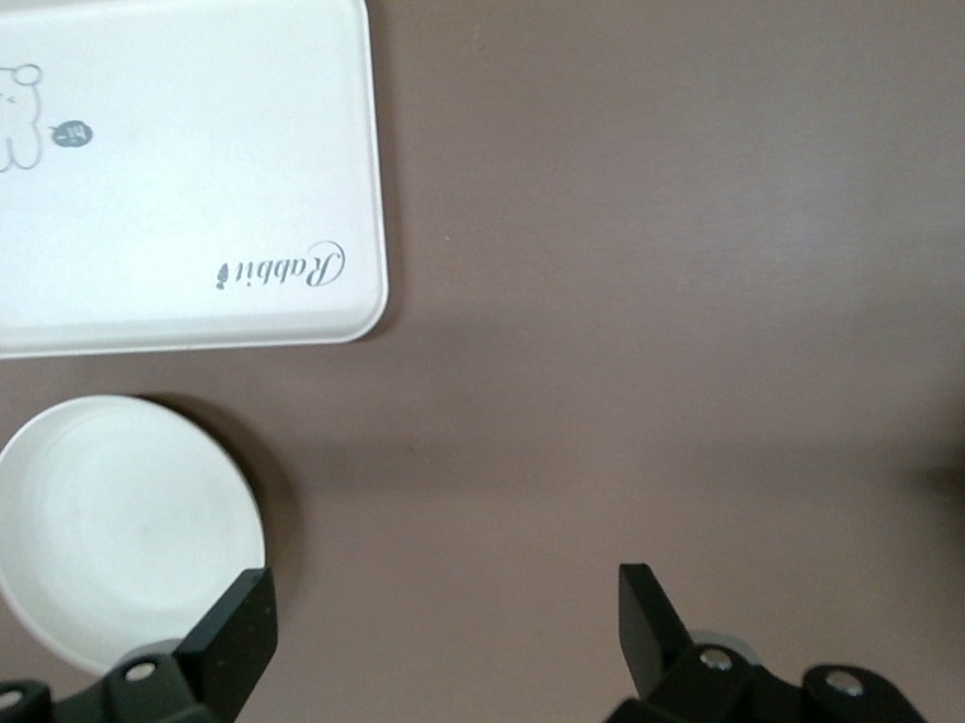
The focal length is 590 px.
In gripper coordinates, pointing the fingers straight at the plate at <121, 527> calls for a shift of 24.2 cm to the left and 8.3 cm down.
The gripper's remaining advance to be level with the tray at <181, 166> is 22.1 cm.
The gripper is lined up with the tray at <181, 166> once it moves 17.8 cm to the left and 16.0 cm up.
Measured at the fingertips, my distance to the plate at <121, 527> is 34.7 cm.
